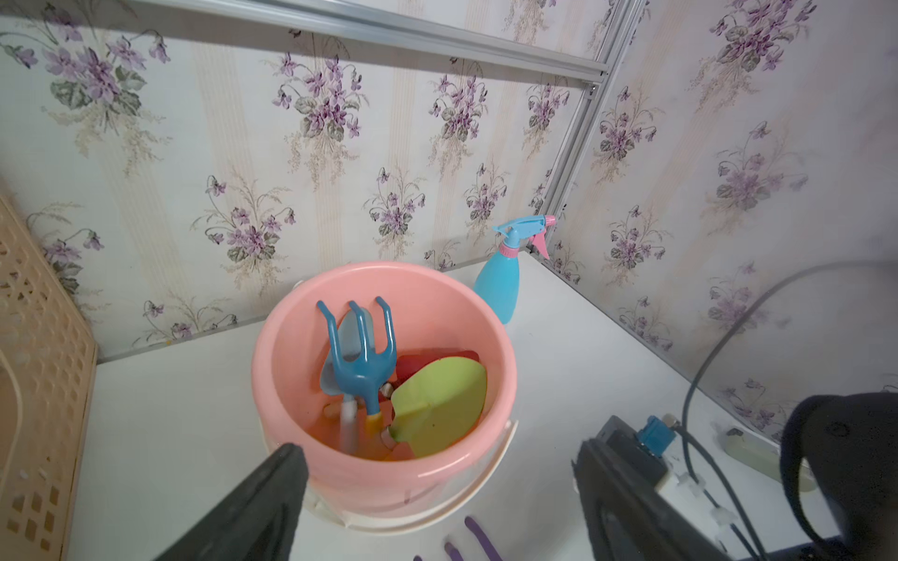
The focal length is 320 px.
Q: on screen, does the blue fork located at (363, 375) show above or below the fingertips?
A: above
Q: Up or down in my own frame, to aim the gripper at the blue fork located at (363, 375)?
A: down
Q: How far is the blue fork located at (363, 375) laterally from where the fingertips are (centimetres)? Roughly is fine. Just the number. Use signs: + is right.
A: -8
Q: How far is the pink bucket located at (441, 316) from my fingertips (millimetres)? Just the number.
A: 257
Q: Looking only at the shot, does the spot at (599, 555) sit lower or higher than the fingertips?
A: lower
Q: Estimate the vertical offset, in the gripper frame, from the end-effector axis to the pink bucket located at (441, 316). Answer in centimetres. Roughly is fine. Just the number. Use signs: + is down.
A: 11
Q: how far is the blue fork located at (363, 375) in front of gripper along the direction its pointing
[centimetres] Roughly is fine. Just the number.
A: 18
